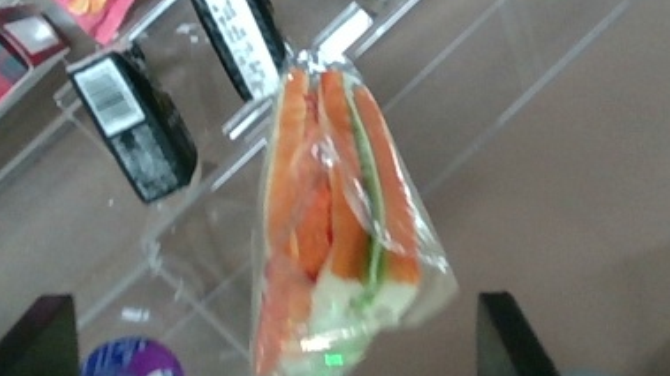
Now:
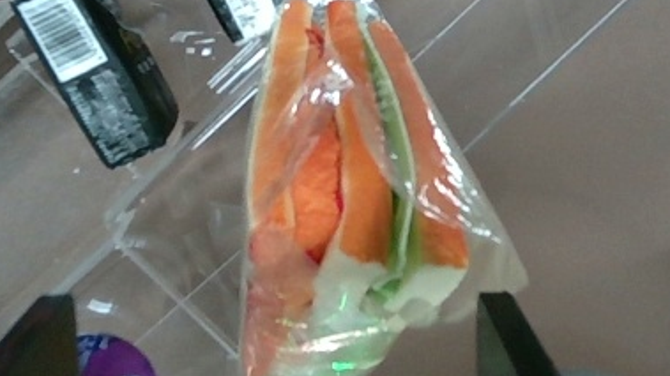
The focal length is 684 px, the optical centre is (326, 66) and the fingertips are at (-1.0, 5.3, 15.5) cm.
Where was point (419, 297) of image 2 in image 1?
[386, 306]
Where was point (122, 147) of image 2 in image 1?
[155, 186]
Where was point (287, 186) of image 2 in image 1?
[292, 225]
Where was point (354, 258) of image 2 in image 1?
[340, 277]
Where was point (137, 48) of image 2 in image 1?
[166, 105]
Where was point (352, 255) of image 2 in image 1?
[339, 275]
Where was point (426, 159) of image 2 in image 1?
[393, 204]
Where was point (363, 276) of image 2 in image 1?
[346, 291]
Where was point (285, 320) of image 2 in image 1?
[289, 325]
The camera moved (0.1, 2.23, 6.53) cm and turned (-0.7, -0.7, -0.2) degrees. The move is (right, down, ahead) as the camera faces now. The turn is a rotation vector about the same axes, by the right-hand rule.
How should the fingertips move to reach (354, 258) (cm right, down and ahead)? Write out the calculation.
Same point in image 1: (340, 277)
Lens distortion: small, but the point shifts too little to triangulate reliably
Depth ≈ 15.1 cm
Right of the camera = (x - centre x) · depth / focal length = (354 - 326) · 15.1 / 684 = 0.6 cm
Down from the camera = (y - centre y) · depth / focal length = (258 - 66) · 15.1 / 684 = 4.2 cm
Offset = (right, down, depth) - fingertips = (0.6, 4.2, 15.1) - (-1.0, 5.3, 15.5) = (1.6, -1.1, -0.4) cm
Would closing now pinch that exact spot? maybe
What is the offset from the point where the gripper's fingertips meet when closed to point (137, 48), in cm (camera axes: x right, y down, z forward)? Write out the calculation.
Same point in image 1: (166, 105)
Lens distortion: small
Without the rotation = (166, 105) rotated by (0.7, 0.7, 0.2) degrees = (175, 96)
Parallax in y = 96 - 48 = 48 px
Pixels from centre = 96 - 66 = 30 px
Depth = (focal length · move down - pixels from centre · move ahead) / parallax = (684 · 2.23 - 30 · 6.53) / 48 = (1525.32 - 195.9) / 48 = 1329.42 / 48 = 27.7 cm
Right of the camera = (x - centre x) · depth / focal length = (137 - 326) · 27.7 / 684 = -7.7 cm
Down from the camera = (y - centre y) · depth / focal length = (48 - 66) · 27.7 / 684 = -0.7 cm
Offset = (right, down, depth) - fingertips = (-7.7, -0.7, 27.7) - (-1.0, 5.3, 15.5) = (-6.7, -6.0, 12.2) cm
Would closing now pinch that exact spot? no
